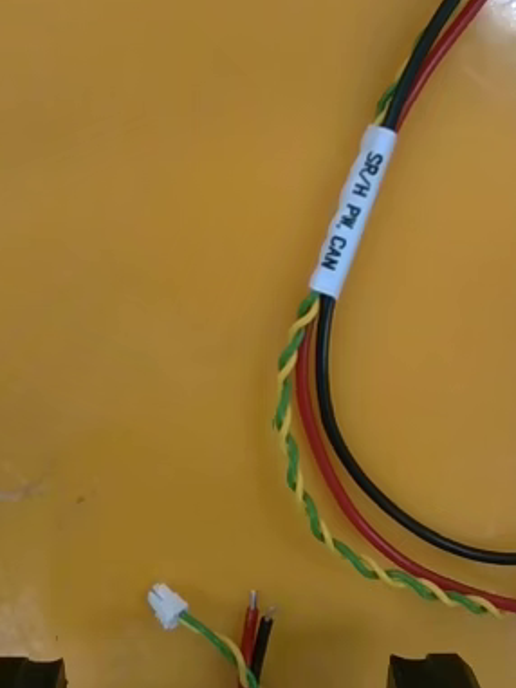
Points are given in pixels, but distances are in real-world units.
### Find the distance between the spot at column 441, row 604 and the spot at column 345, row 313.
Approximately 5.1 centimeters.

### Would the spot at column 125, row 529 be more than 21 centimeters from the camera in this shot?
Nope.

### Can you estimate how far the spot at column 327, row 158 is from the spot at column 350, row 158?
Approximately 0.3 centimeters.

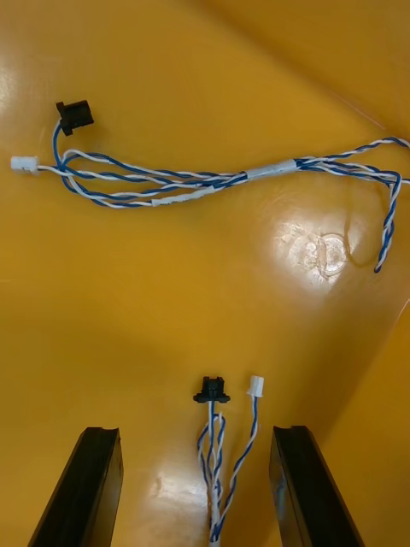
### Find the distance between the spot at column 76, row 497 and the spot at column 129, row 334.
Approximately 6.4 centimeters.

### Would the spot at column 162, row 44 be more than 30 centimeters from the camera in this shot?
Nope.

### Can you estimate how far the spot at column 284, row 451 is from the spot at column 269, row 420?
Approximately 6.8 centimeters.

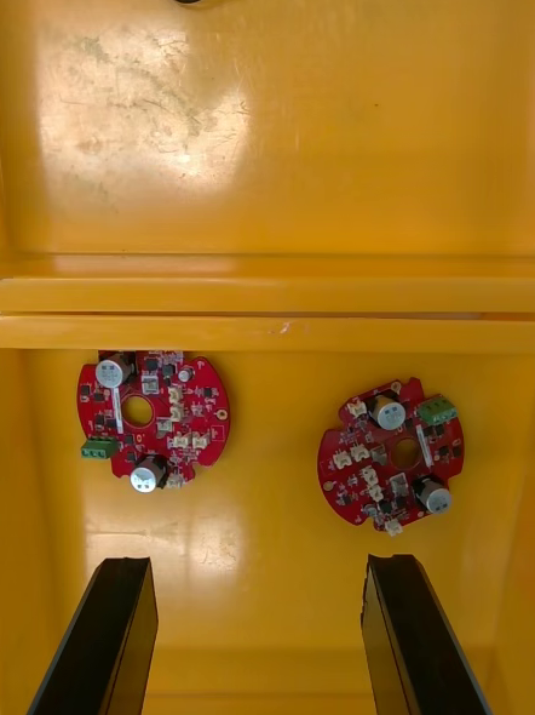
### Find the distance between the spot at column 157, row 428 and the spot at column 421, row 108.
Approximately 22.1 centimeters.

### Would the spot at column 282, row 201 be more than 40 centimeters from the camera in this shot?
Nope.

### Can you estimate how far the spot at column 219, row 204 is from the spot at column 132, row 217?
Approximately 4.7 centimeters.

